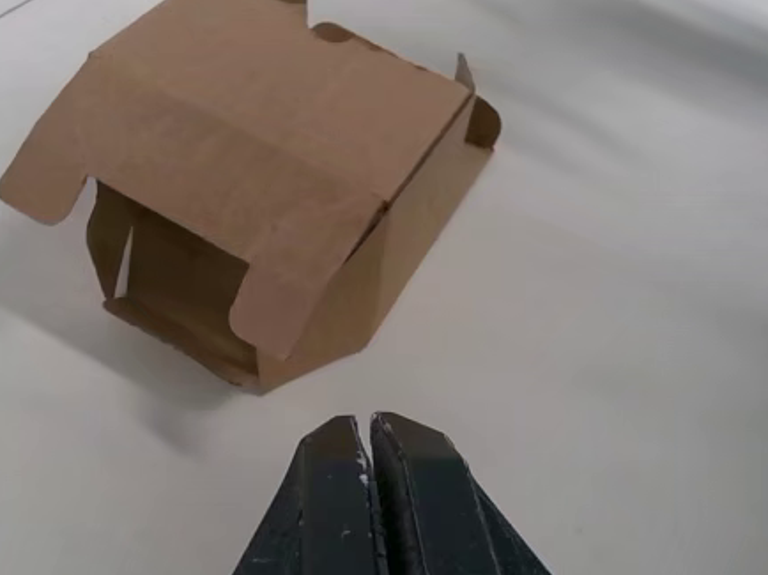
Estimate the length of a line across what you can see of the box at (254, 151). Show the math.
True size ≈ 12.9 cm
Endpoints: (142, 325), (336, 26)
Apparent size = √((336 − 142)² + (325 − 26)²) = 356 px
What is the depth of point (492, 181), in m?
0.316
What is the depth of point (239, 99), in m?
0.223
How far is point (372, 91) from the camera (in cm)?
23.3
